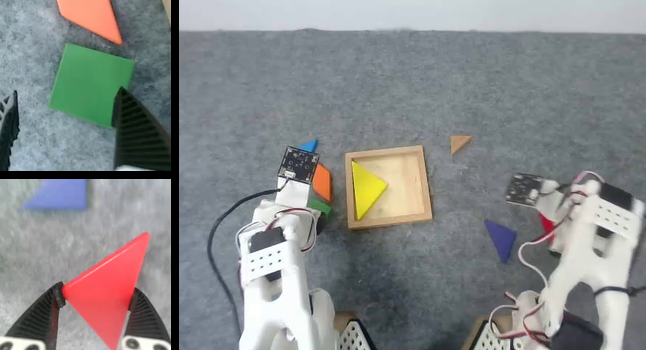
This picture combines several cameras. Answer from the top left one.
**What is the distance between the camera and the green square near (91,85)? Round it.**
Depth: 14 centimetres.

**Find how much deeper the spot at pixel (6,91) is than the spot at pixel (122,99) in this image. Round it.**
The spot at pixel (6,91) is farther by 3 centimetres.

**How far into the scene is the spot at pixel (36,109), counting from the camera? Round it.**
Somewhere near 15 centimetres.

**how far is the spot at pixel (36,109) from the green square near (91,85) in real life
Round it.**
Best guess: 4 centimetres.

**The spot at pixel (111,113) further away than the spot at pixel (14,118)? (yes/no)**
Yes

